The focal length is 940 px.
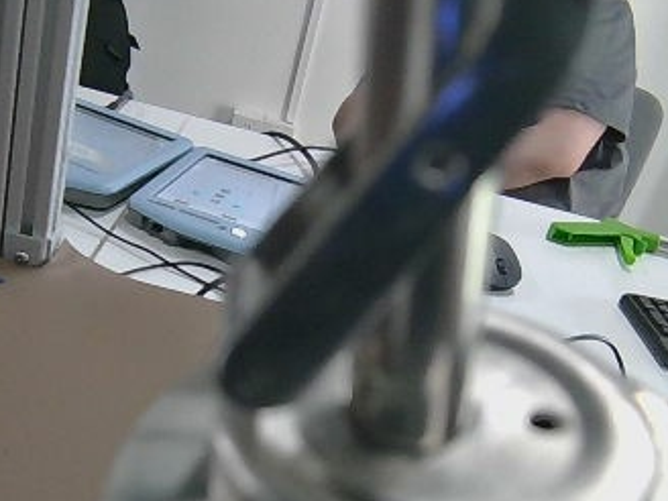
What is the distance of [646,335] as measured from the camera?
103.4cm

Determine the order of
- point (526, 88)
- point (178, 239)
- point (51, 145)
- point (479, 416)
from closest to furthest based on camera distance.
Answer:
point (526, 88)
point (479, 416)
point (51, 145)
point (178, 239)

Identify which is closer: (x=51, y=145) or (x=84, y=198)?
(x=51, y=145)

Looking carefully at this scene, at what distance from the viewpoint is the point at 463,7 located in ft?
0.340

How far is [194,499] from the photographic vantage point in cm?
12.3

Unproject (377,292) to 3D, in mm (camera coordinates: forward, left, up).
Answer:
(113, -5, -5)

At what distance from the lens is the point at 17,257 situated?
24.94 inches

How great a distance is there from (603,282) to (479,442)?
1082mm

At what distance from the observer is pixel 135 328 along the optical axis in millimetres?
611

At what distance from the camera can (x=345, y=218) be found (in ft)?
0.363

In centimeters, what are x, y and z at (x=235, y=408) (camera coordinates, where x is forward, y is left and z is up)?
(11.9, 1.3, -2.0)

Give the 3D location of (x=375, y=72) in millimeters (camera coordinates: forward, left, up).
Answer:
(112, -5, 21)

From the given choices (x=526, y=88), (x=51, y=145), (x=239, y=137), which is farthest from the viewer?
(x=239, y=137)

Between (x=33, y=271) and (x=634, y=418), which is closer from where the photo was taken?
(x=634, y=418)

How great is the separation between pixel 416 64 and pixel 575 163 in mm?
1510

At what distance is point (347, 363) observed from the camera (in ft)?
0.429

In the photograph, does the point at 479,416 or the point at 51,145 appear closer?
the point at 479,416

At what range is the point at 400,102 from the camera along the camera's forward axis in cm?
10.9

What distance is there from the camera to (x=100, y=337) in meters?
0.591

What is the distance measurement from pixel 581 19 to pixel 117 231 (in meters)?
0.876

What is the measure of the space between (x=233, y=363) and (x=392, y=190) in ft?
0.097

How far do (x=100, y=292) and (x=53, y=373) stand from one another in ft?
0.348
